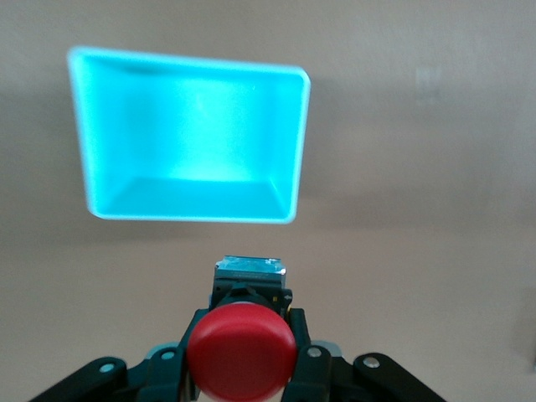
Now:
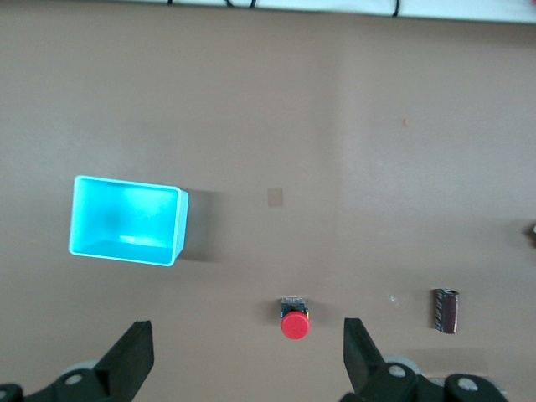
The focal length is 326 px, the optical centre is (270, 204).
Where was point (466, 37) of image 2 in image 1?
out of view
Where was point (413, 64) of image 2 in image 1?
out of view
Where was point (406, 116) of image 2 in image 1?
out of view
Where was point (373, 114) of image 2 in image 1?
out of view
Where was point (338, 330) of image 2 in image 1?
[484, 273]
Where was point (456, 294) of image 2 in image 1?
out of view
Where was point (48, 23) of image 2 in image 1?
out of view
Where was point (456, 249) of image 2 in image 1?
out of view
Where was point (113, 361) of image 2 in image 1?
on the gripper
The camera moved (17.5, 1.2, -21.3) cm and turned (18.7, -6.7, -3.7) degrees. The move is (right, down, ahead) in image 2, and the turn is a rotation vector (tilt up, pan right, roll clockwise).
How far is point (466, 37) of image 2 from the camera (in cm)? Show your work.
In image 1: out of view, so can't triangulate
Estimated depth ≈ 48.8 cm
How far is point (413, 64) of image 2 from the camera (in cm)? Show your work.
In image 1: out of view, so can't triangulate
Estimated depth ≈ 49.0 cm
